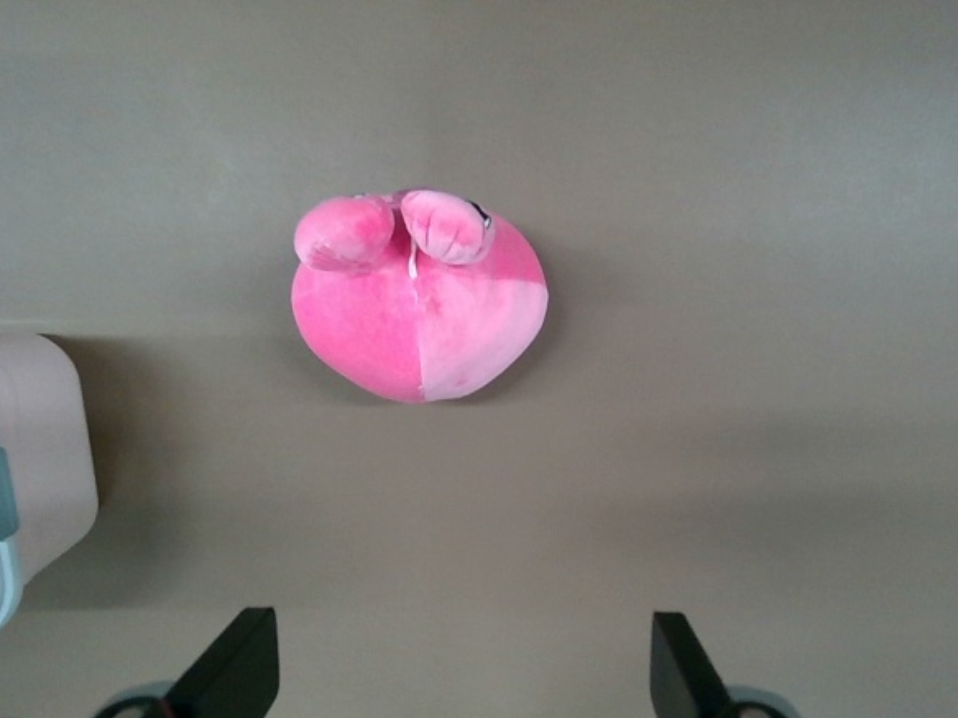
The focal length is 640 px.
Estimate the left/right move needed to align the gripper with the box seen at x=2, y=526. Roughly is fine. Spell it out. Left: thirty-three centimetres.
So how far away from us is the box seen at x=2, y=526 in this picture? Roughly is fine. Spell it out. Forty-three centimetres.
